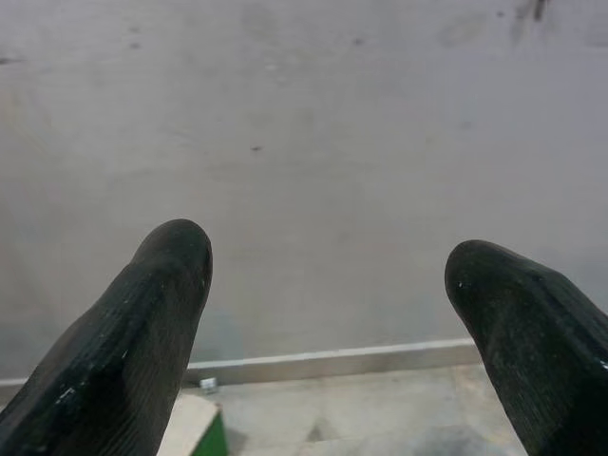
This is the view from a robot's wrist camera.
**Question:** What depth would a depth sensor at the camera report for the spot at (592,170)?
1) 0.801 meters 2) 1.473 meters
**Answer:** 1

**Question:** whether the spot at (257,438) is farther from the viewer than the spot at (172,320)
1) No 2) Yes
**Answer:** 2

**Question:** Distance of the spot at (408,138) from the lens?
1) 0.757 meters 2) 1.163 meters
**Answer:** 1

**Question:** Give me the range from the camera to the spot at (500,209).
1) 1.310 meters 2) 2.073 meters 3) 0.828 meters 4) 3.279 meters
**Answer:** 3

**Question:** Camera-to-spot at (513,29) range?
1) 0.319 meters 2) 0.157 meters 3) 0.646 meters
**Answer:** 3

